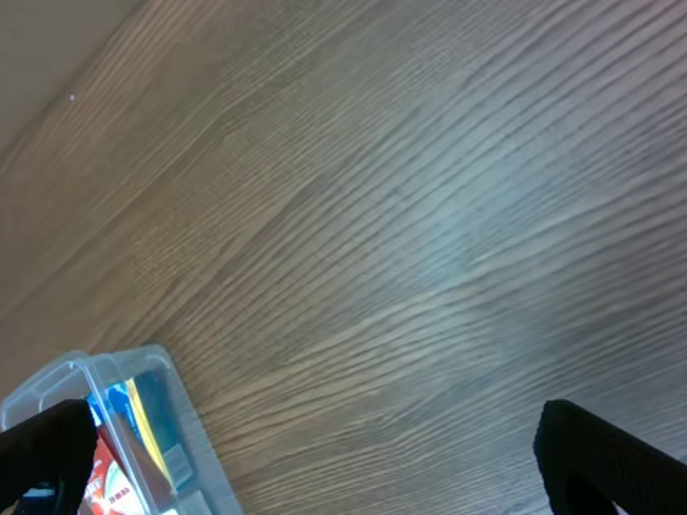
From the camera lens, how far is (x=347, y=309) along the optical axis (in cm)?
37.8

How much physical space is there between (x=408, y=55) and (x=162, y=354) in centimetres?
34.8

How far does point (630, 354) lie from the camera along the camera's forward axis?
0.309m

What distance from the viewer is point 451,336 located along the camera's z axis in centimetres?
34.9

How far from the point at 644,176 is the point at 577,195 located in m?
0.038

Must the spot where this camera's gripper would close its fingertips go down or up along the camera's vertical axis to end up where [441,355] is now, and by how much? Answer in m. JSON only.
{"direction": "down", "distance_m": 0.039}

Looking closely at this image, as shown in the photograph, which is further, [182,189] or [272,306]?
[182,189]

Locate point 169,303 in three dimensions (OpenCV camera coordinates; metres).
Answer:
(-0.170, 0.046, 0.444)

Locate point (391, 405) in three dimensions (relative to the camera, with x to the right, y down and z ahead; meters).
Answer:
(0.037, 0.116, 0.368)

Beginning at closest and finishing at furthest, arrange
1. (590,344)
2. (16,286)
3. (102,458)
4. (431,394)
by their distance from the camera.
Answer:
1. (590,344)
2. (431,394)
3. (102,458)
4. (16,286)

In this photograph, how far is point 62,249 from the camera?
1.625 ft

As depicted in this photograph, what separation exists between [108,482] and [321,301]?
251mm

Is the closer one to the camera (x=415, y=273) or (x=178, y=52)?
(x=415, y=273)

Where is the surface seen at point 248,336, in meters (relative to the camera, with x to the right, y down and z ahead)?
(-0.086, 0.071, 0.412)

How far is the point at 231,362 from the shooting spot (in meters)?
0.420

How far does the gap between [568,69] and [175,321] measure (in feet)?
1.261

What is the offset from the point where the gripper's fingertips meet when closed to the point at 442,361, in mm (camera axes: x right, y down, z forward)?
(81, 43, 257)

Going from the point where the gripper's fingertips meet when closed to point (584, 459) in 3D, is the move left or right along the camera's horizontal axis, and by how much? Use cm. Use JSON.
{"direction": "right", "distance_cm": 4.8}

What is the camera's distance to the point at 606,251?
1.023ft

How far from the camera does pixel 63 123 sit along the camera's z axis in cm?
48.6

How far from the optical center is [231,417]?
0.423m

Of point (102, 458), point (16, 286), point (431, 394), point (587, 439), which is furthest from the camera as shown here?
point (16, 286)

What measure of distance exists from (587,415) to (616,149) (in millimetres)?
276

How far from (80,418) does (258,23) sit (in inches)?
15.24

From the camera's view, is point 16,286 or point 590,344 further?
point 16,286

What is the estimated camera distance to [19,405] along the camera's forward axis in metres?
0.388

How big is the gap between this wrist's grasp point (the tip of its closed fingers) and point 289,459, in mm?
341
